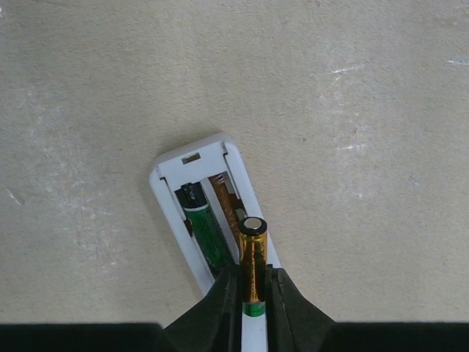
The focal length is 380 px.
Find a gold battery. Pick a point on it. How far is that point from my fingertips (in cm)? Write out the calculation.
Where the fingertips would meet: at (255, 263), depth ≈ 14.8 cm
Gold battery: at (252, 243), depth ≈ 13.6 cm
Ahead = object depth - fingertip depth = 13.6 - 14.8 = -1.2 cm
Right of the fingertips ≈ -0.1 cm
Down from the fingertips ≈ -0.9 cm
Total distance = sqrt(ahead^2 + right^2 + down^2) = sqrt((-1.2)^2 + (-0.1)^2 + (-0.9)^2) = 1.5 cm
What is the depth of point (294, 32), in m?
0.15
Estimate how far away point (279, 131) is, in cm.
16.3
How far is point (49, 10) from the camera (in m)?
0.13
